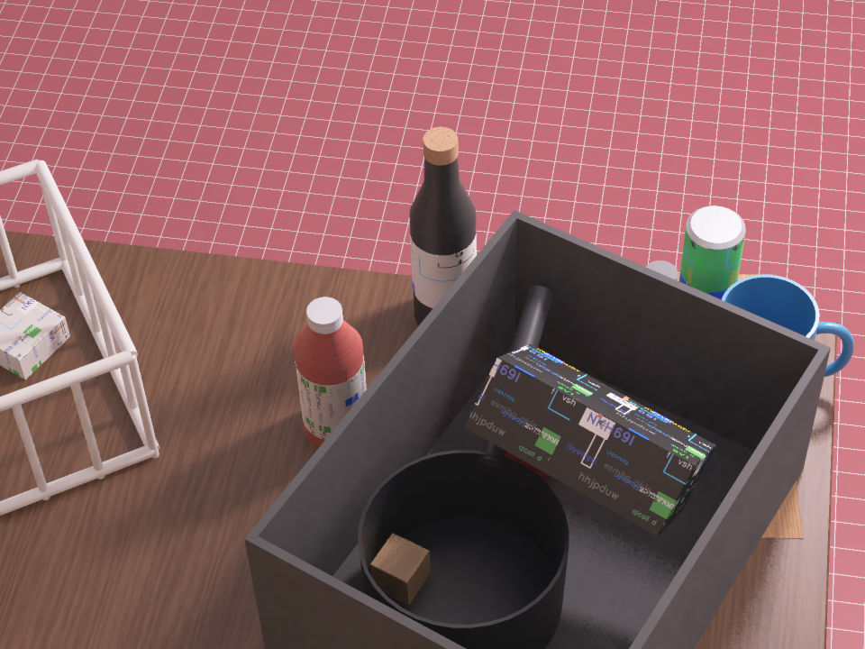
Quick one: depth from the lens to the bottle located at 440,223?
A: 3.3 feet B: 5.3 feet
B

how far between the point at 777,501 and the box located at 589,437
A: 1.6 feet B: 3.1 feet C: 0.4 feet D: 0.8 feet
D

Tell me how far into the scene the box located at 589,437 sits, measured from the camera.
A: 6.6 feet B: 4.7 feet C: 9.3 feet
B

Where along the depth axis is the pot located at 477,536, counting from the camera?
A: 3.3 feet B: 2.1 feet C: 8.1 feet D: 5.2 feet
D

